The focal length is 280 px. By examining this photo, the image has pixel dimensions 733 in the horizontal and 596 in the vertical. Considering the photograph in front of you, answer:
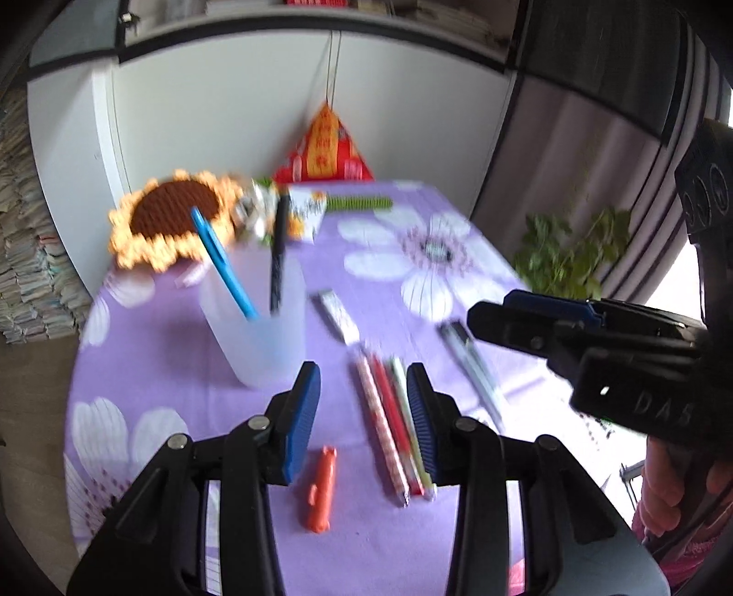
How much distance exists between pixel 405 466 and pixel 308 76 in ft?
2.285

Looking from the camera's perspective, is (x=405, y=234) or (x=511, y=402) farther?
(x=405, y=234)

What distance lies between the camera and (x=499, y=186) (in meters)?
0.846

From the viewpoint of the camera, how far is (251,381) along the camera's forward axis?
20.9cm

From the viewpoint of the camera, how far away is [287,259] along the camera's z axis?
19.4 centimetres

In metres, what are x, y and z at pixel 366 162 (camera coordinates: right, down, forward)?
(-0.004, -0.362, 0.686)

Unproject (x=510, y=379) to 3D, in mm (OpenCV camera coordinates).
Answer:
(147, 83, 256)

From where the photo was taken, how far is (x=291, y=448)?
68 millimetres

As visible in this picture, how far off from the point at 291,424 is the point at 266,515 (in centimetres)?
3.2

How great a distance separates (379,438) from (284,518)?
0.325 feet

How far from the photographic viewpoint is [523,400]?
241mm

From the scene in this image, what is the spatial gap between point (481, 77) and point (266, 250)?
2.605 ft

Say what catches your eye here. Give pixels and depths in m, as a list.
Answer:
- white eraser (338, 317): 0.271 m
- blue pen (222, 266): 0.172 m
- translucent cup (257, 321): 0.153 m
- silver pen (472, 372): 0.256 m
- red bag (325, 151): 0.498 m
- crocheted sunflower (174, 220): 0.266 m

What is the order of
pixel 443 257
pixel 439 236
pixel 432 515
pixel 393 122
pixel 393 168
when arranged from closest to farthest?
pixel 432 515 < pixel 443 257 < pixel 439 236 < pixel 393 122 < pixel 393 168

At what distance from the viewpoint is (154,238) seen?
0.251 meters

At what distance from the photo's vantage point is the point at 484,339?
0.118 meters

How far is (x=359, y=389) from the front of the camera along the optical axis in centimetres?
23.3

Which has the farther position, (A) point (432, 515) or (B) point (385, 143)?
(B) point (385, 143)
